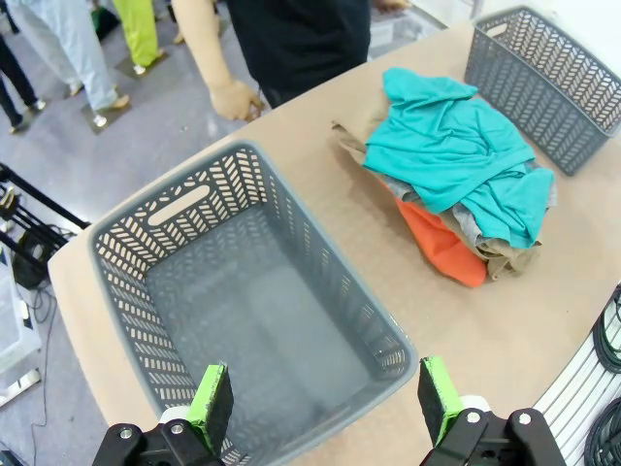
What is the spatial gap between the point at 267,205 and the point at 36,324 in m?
1.572

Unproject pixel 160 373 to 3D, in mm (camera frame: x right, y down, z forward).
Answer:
(-159, 128, 320)

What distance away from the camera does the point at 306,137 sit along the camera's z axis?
525 mm

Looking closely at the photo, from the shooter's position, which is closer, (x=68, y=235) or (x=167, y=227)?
(x=167, y=227)

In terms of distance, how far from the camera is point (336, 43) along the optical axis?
615 millimetres

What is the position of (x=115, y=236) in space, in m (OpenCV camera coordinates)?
(-0.230, -0.014, 0.359)

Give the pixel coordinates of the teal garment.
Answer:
(451, 149)

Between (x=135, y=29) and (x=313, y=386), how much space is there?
219.4 cm

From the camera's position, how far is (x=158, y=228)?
0.398 m

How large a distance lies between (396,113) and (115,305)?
386 millimetres

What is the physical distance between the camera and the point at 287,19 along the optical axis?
54.8 cm

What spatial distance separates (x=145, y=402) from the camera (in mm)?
386

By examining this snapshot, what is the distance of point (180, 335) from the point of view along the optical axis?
415 mm

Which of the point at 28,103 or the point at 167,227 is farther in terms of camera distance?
the point at 28,103

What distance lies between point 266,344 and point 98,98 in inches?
74.85

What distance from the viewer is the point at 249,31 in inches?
22.99

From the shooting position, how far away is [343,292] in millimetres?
369

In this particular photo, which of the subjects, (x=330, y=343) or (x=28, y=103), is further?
(x=28, y=103)
